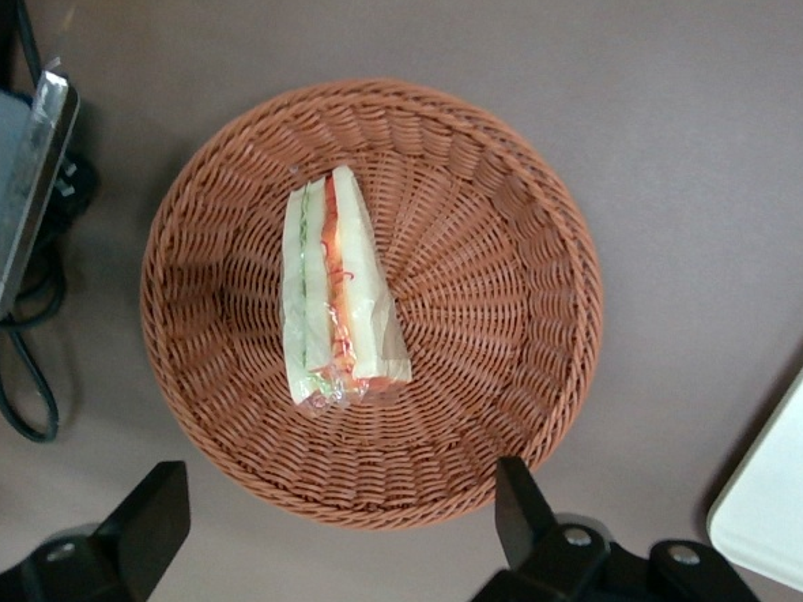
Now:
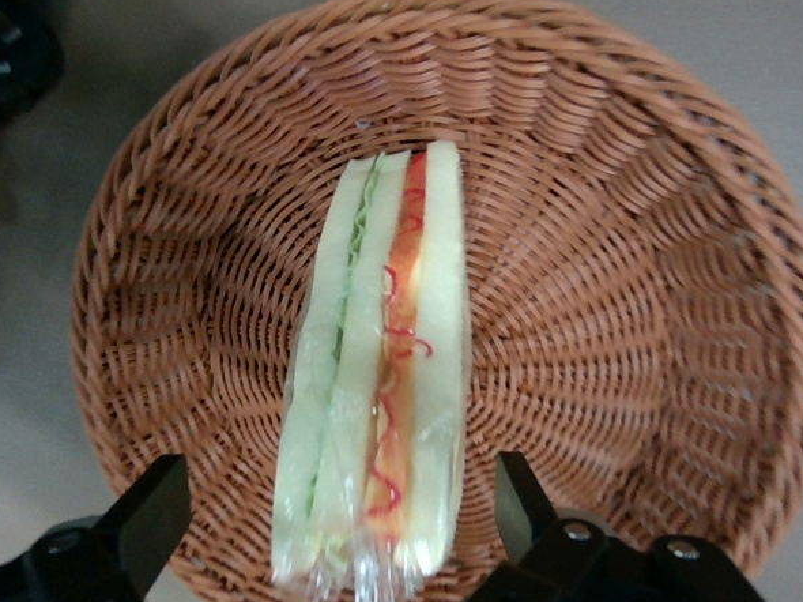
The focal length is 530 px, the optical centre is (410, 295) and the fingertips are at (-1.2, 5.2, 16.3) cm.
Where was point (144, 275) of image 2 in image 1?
[182, 294]
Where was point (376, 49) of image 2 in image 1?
[288, 125]
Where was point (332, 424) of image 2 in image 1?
[308, 322]
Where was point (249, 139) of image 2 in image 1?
[228, 194]
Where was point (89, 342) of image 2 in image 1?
[158, 341]
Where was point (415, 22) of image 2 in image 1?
[304, 106]
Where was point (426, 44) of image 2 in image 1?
[314, 116]
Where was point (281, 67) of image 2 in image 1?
[237, 148]
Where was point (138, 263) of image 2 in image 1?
[177, 286]
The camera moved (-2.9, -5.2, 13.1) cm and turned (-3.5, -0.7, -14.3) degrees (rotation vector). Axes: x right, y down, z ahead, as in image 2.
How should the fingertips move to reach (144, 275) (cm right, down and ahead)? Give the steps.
In image 1: (182, 294)
Lens distortion: small
With the camera's turn undone = (182, 294) rotated by (3.5, 0.7, 14.3) degrees = (200, 206)
Disparity in y = 206 - 275 = -69 px
Pixels from centre = 206 - 295 = -89 px
Depth = (focal length · move down - pixels from centre · move ahead) / disparity = (530 · (-5.2) - (-89) · 13.1) / (-69) = (-2756 - (-1165.9)) / (-69) = -1590.1 / (-69) = 23.0 cm
Right of the camera = (x - centre x) · depth / focal length = (144 - 410) · 23.0 / 530 = -11.5 cm
Down from the camera = (y - centre y) · depth / focal length = (275 - 295) · 23.0 / 530 = -0.9 cm
Offset = (right, down, depth) - fingertips = (-11.5, -0.9, 23.0) - (-1.2, 5.2, 16.3) = (-10.3, -6.1, 6.7) cm
Would closing now pinch that exact spot? no
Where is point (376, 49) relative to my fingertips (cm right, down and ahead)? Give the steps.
In image 1: (288, 125)
Lens distortion: small, but there's too little parallax to triangulate reliably
Depth by eye ≈ 18.2 cm
Right of the camera = (x - centre x) · depth / focal length = (376 - 410) · 18.2 / 530 = -1.2 cm
Down from the camera = (y - centre y) · depth / focal length = (49 - 295) · 18.2 / 530 = -8.4 cm
Offset = (right, down, depth) - fingertips = (-1.2, -8.4, 18.2) - (-1.2, 5.2, 16.3) = (0.0, -13.6, 1.9) cm
Would closing now pinch that exact spot? no
